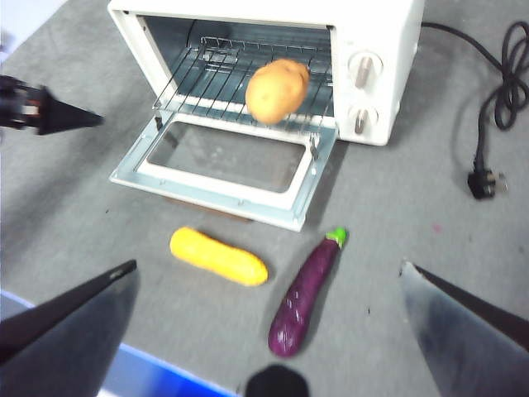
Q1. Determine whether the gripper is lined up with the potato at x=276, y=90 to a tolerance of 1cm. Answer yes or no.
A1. no

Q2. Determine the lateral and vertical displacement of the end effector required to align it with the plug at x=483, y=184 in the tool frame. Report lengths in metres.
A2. right 0.251m and down 0.073m

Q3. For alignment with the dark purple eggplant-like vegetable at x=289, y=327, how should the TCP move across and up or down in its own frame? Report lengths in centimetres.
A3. right 1.9cm and down 18.8cm

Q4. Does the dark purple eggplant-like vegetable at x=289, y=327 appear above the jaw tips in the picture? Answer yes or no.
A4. no

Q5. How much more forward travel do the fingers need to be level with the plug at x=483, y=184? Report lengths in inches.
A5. approx. 11.9in

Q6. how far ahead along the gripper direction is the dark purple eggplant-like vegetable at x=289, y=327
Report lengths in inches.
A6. approx. 7.5in

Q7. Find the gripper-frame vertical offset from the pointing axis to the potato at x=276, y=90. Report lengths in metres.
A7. up 0.030m

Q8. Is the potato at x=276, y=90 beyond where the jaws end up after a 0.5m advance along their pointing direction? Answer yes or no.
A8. no

